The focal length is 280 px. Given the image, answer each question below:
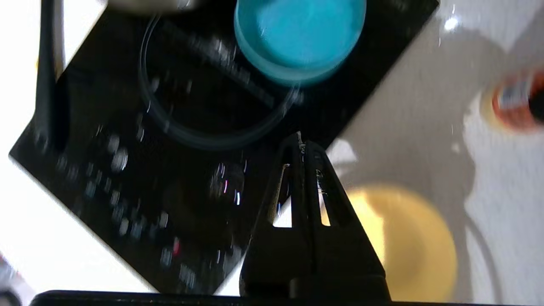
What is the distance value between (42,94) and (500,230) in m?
0.516

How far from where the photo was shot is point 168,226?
1.007 feet

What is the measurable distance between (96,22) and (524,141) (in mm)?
479

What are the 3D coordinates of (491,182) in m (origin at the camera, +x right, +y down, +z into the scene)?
(0.220, 0.025, 0.276)

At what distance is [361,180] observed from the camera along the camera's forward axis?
0.966 feet

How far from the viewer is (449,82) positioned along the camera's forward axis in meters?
0.283

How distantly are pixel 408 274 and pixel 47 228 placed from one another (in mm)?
403

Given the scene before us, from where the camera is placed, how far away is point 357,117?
296 millimetres

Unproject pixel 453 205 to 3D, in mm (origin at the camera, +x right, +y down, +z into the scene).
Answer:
(184, 50, 280)

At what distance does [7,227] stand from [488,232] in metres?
0.536

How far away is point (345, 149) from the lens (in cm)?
29.8

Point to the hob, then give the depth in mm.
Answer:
(127, 169), 311 mm

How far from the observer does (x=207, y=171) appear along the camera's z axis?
0.304 metres

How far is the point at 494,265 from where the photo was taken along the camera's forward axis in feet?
0.901

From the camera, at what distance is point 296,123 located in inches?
11.74
